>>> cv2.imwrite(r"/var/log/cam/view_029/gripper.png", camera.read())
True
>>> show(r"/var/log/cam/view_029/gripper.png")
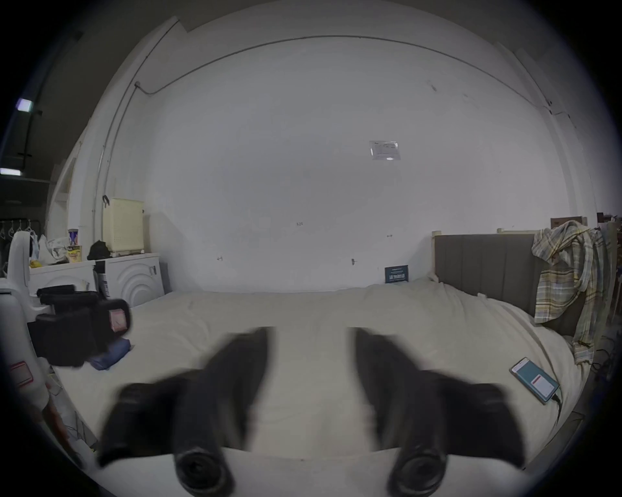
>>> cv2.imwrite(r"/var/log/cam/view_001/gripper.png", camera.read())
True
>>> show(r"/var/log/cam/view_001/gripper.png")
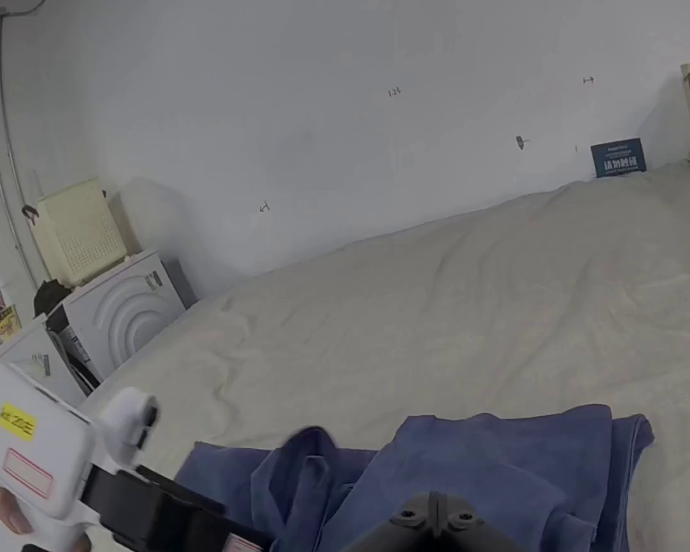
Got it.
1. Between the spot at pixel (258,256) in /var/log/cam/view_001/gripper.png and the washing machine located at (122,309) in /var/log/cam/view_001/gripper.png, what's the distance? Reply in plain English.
Roughly 0.63 meters.
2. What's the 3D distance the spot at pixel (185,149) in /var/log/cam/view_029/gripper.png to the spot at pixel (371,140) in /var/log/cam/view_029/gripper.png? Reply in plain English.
Close to 1.63 meters.
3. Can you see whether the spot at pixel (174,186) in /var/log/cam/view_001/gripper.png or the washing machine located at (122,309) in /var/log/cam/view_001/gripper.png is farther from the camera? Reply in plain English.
The spot at pixel (174,186) in /var/log/cam/view_001/gripper.png is farther.
